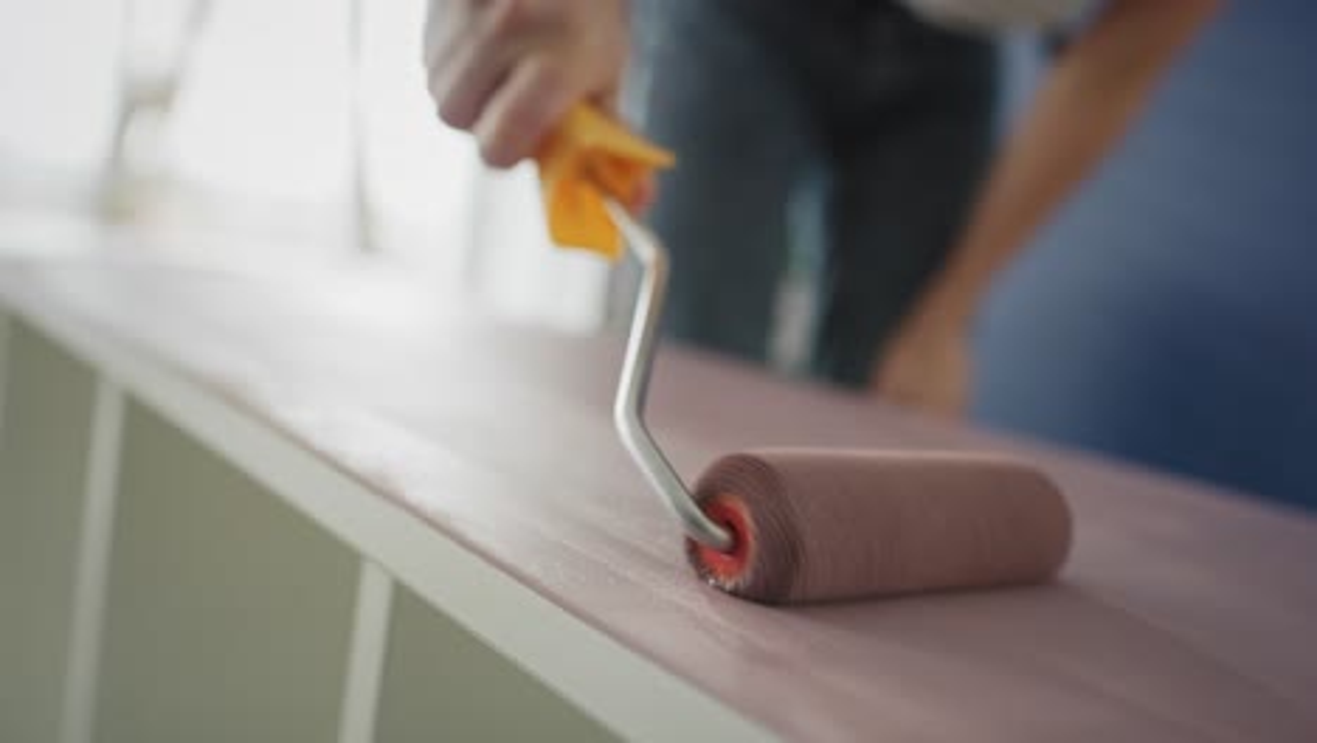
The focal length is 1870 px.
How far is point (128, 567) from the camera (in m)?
0.63
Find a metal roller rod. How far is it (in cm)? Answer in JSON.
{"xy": [643, 384], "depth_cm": 53.8}
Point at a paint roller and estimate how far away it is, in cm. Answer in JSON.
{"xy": [797, 488], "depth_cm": 47.5}
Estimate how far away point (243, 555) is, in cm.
58.8
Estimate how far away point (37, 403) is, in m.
0.70
